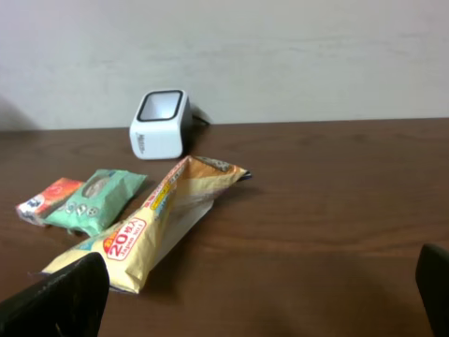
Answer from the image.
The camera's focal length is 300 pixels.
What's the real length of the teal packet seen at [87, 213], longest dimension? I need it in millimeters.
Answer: 102
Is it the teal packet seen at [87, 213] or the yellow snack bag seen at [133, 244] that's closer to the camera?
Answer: yellow snack bag
